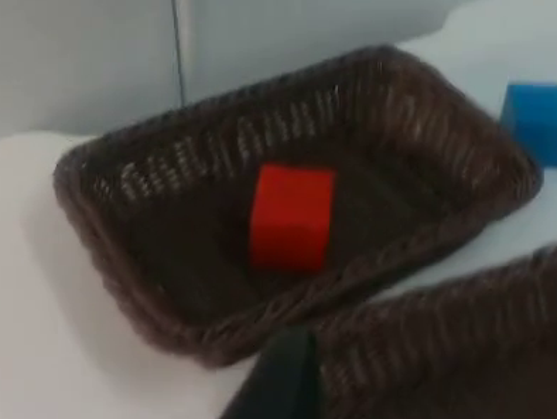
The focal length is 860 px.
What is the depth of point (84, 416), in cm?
50.4
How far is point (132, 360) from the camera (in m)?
0.533
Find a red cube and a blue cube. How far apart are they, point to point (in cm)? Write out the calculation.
Red cube: at (293, 200), depth ≈ 54.8 cm
Blue cube: at (542, 119), depth ≈ 65.5 cm
Difference in the image plane ≈ 19.1 cm
Depth difference = 65.5 - 54.8 = 10.7 cm
Total distance = √(difference in the image plane² + depth difference²) = √(19.1² + 10.7²) = 21.9 cm
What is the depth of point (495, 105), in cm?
74.4
